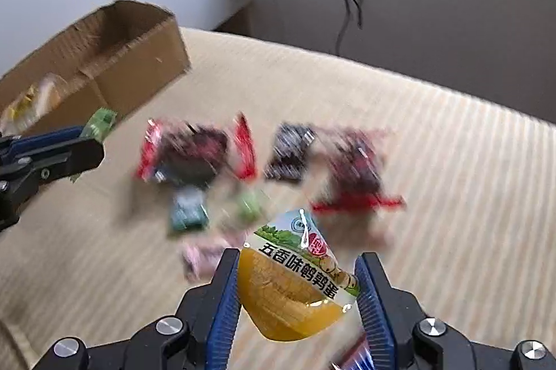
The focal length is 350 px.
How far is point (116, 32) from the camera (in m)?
0.392
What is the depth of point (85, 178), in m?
0.263
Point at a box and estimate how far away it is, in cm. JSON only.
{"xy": [122, 53], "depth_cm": 26.3}
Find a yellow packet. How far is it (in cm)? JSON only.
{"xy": [295, 290], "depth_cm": 10.5}
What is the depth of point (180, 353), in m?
0.070
